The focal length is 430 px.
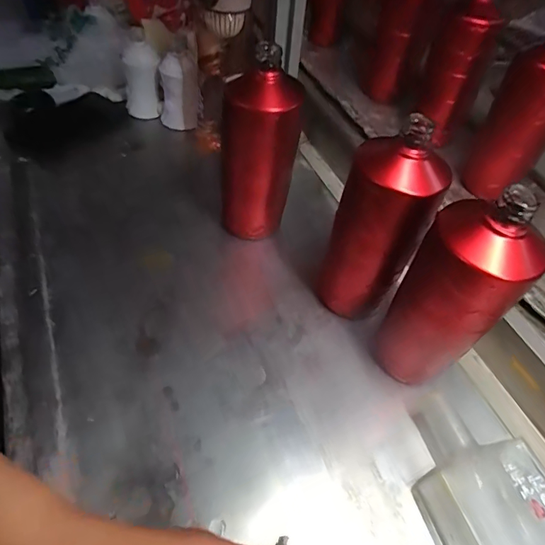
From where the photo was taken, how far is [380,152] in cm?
35.3

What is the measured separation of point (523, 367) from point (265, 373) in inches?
10.66

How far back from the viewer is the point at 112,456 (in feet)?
1.150

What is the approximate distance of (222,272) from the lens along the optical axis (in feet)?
1.537

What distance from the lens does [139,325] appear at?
0.438 meters

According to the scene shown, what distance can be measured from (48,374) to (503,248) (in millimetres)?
396

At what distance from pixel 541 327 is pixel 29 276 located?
0.547 meters

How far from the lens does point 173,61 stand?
2.029 ft

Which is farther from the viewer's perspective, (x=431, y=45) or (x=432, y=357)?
(x=431, y=45)

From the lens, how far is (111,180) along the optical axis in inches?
25.70

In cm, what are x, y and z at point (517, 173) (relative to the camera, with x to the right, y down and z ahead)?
(32.4, -13.2, 56.6)

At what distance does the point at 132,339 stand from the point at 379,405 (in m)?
0.250

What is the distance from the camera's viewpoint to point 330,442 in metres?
0.387

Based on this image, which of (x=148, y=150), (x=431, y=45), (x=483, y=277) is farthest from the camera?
(x=431, y=45)

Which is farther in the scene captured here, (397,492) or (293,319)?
(293,319)

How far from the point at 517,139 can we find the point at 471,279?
1.029 ft

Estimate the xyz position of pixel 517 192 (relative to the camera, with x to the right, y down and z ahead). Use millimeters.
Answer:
(166, -54, 289)

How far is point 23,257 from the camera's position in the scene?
1.601 ft

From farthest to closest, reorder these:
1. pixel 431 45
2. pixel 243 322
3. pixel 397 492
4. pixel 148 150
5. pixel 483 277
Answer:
pixel 431 45 → pixel 148 150 → pixel 243 322 → pixel 397 492 → pixel 483 277

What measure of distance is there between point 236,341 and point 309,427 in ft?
0.350

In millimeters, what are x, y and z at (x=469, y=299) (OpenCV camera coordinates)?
(152, 21, 330)

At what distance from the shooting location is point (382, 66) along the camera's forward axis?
73.1cm
